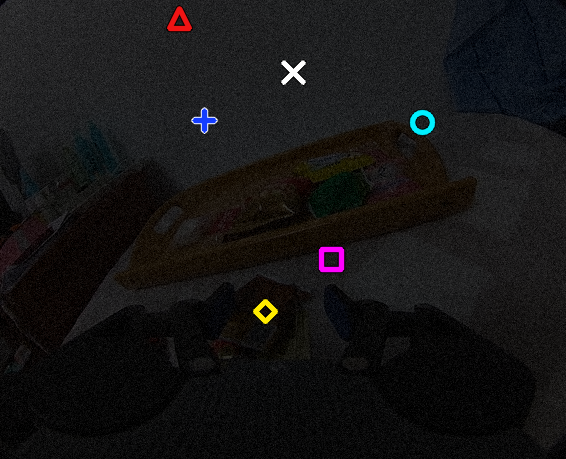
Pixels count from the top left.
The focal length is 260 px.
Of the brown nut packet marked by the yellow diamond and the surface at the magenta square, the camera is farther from the surface at the magenta square.
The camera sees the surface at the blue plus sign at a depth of 61.0 cm.
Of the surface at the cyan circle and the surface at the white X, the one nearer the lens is the surface at the cyan circle.
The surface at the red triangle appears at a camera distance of 46.1 cm.
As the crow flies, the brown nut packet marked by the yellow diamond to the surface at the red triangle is 68.1 cm.
